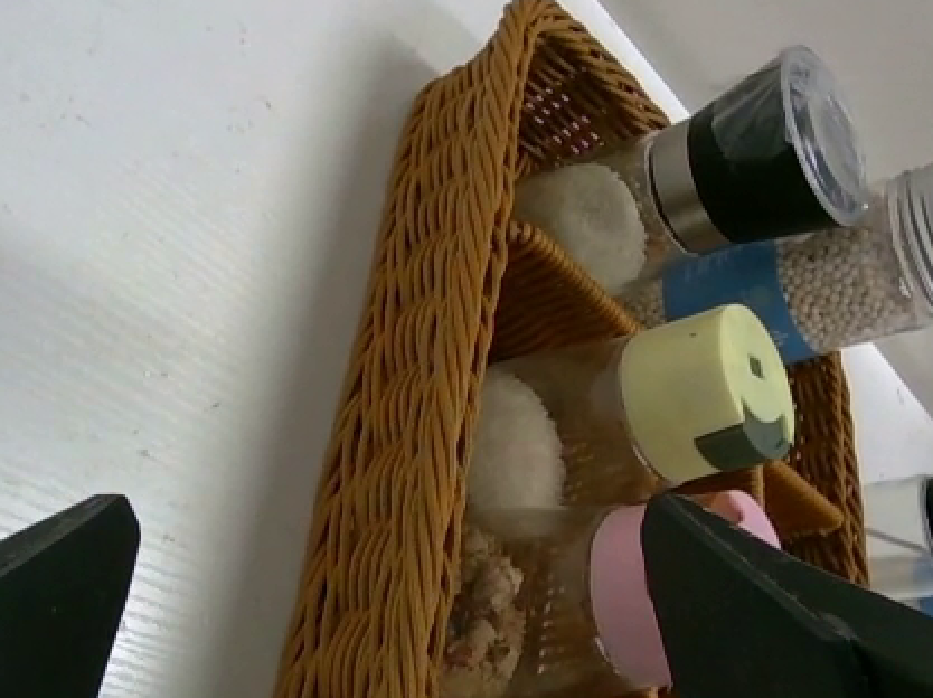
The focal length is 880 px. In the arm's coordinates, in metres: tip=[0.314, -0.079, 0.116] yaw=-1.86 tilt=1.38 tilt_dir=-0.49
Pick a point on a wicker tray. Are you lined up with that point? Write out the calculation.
Wicker tray: pixel (470, 287)
Spot straight below the gripper: (94, 603)
Error right in the image ≈ 0.068 m
Error up in the image ≈ 0.091 m
Image right, in the arm's axes = (cos(yaw), sin(yaw)) = (cos(-1.86), sin(-1.86)) = (-0.285, -0.958)
Image up, in the arm's axes = (-sin(yaw), cos(yaw)) = (0.958, -0.285)
Move = error right * image right + error up * image up = 0.068 * (-0.285, -0.958) + 0.091 * (0.958, -0.285) = (0.068, -0.091) m
Goal = tip + move = (0.314, -0.079) + (0.068, -0.091) = (0.382, -0.170) m
Length of the move = sqrt(0.068^2 + (-0.091)^2) = 0.114 m
Lined up (within 0.02 m)? 0.114 >= 0.02, so no
